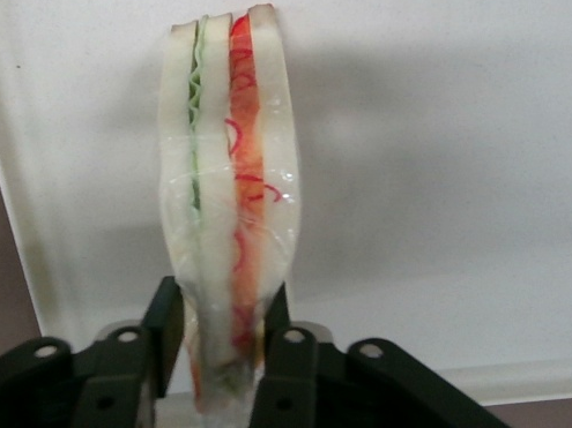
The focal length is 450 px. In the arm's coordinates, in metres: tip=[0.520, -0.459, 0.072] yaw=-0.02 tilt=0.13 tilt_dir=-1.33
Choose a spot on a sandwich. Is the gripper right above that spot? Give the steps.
Sandwich: pixel (228, 209)
Where the gripper would land: (225, 300)
Offset right in the image ≈ 0.002 m
Offset up in the image ≈ 0.045 m
Image right, in the arm's axes = (cos(yaw), sin(yaw)) = (cos(-0.02), sin(-0.02)) = (1.000, -0.020)
Image up, in the arm's axes = (-sin(yaw), cos(yaw)) = (0.020, 1.000)
Move = offset right × image right + offset up × image up = 0.002 × (1.000, -0.020) + 0.045 × (0.020, 1.000) = (0.003, 0.045) m
Goal = tip + move = (0.520, -0.459) + (0.003, 0.045) = (0.523, -0.414) m
Length of the move = √(0.003² + 0.045²) = 0.045 m
Lined up (within 0.02 m)? 0.045 ≥ 0.02, so no
